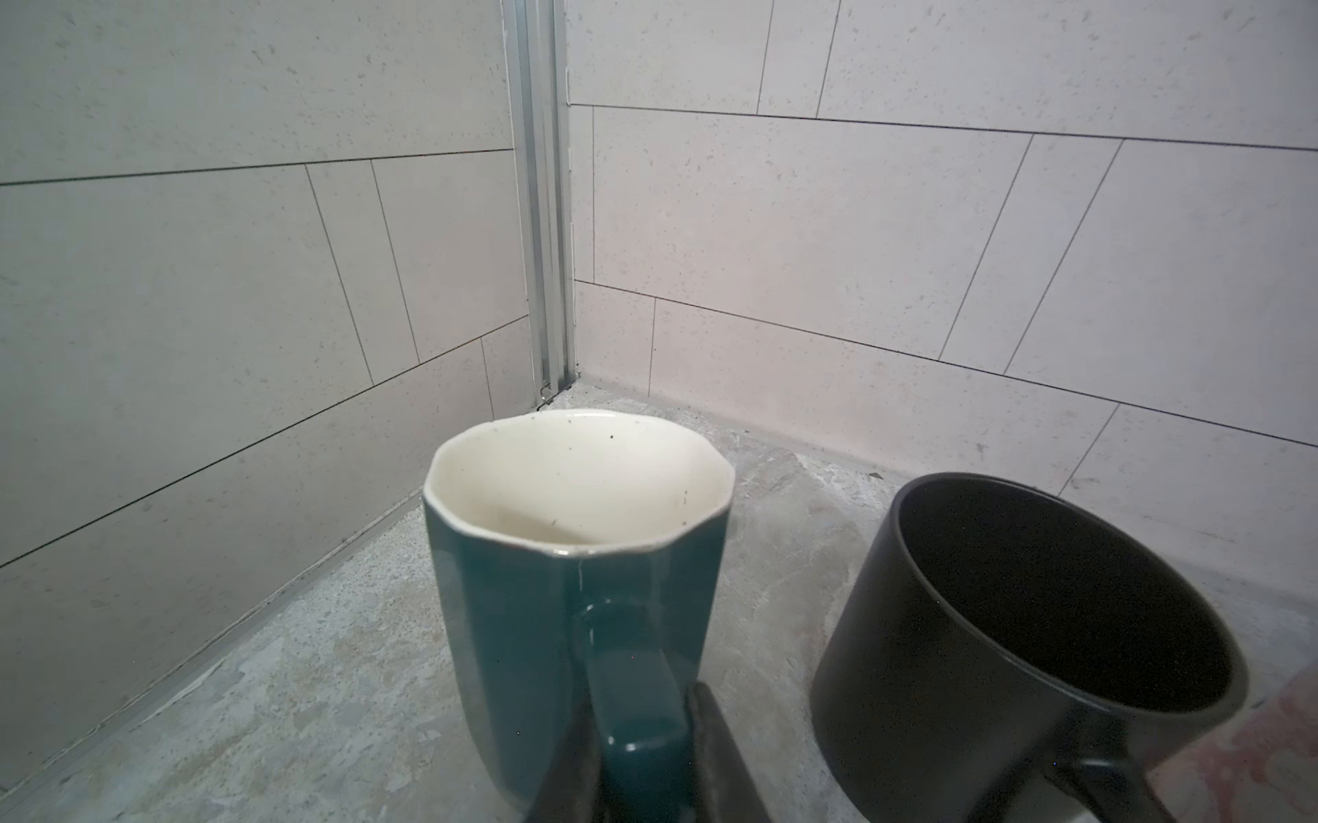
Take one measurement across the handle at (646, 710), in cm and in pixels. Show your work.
Actual span ≈ 1.4 cm
Opposite edges: (595, 720), (682, 704)
Apparent span = √((682 − 595)² + (720 − 704)²) = 88 px
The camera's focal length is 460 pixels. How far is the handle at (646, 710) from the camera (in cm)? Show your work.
Depth = focal length × actual span ÷ apparent span = 460 × 1.4 ÷ 88 = 7.3 cm
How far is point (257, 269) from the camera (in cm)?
23.4
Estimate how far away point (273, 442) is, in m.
0.261
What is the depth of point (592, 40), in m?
0.323
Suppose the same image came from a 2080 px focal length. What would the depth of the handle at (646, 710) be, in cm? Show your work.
Depth = focal length × actual span ÷ apparent span = 2080 × 1.4 ÷ 88 = 33.1 cm
